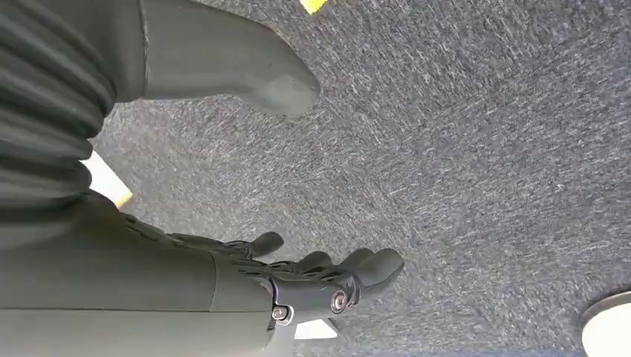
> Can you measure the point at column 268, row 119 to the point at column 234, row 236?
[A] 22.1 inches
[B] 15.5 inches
A
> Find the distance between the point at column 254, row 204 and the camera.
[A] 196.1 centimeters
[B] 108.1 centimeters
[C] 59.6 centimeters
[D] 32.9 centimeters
B
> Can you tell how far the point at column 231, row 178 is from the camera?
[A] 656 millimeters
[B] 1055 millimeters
B
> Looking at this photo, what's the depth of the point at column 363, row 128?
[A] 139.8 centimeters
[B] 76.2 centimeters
B
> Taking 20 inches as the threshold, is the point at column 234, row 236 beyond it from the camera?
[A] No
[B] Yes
B
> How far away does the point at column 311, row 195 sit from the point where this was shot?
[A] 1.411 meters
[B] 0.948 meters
B
